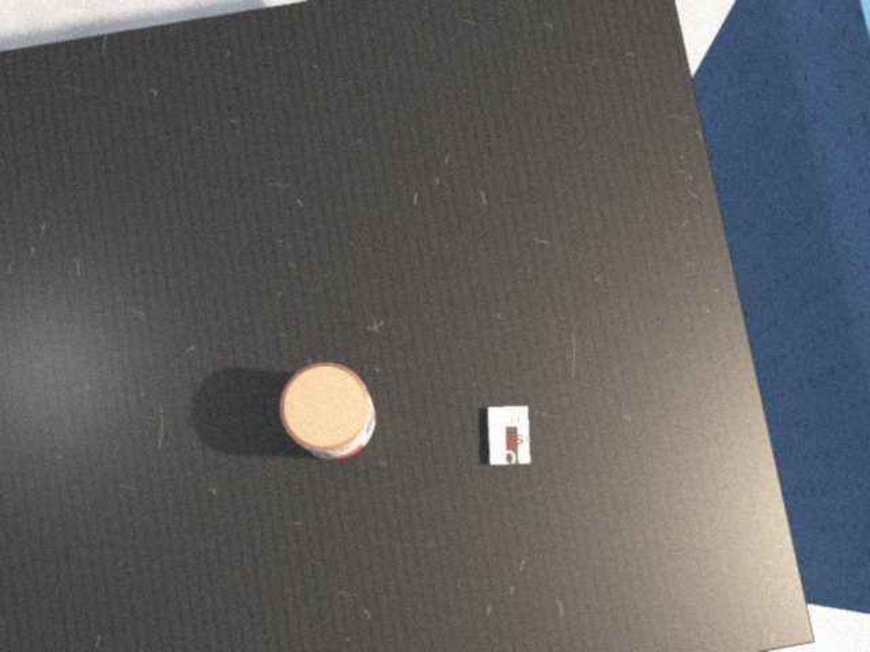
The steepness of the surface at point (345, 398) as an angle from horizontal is 0 deg.
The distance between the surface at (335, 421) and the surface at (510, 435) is 17.8 cm.
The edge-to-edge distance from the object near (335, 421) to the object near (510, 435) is 10.2 cm.
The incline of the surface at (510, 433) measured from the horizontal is 0 deg.
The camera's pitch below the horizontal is 81 deg.
